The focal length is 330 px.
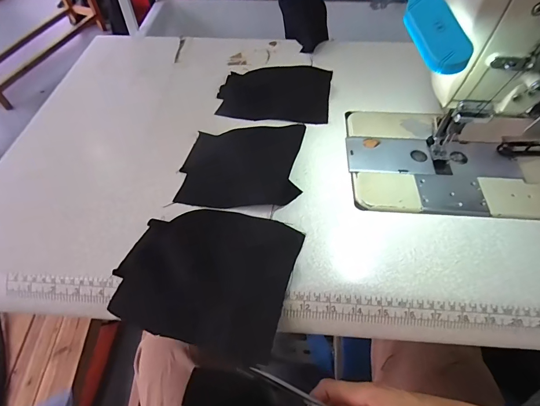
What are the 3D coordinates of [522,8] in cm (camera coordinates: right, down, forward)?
(19.6, -15.0, 25.9)

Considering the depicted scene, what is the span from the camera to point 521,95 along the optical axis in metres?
0.32

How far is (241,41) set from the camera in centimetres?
61.8

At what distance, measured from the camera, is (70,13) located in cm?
195.6

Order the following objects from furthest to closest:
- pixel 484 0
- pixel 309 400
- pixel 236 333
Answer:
1. pixel 236 333
2. pixel 309 400
3. pixel 484 0

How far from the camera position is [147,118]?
472 millimetres

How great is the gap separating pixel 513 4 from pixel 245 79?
36.1 centimetres

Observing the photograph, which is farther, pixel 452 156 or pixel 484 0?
pixel 452 156

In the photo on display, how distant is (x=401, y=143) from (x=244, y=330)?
0.31 m

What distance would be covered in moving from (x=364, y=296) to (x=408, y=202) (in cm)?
12.8

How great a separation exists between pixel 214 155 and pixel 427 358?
1.257 ft

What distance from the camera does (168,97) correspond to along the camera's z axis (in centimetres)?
50.1

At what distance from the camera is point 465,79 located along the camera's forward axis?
31.6cm

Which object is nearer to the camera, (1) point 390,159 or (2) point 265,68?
(1) point 390,159

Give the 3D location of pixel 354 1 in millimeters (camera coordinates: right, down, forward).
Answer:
(196, -464, 768)

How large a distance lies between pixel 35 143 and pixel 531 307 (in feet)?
2.00

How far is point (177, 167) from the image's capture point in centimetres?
42.5

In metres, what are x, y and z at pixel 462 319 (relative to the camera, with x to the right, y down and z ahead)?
(0.186, 0.113, 0.323)

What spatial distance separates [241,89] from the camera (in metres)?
0.52

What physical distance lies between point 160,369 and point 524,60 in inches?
20.73

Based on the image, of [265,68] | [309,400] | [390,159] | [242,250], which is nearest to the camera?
[309,400]

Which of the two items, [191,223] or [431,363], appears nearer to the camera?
[191,223]

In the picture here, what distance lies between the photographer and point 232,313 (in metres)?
0.34
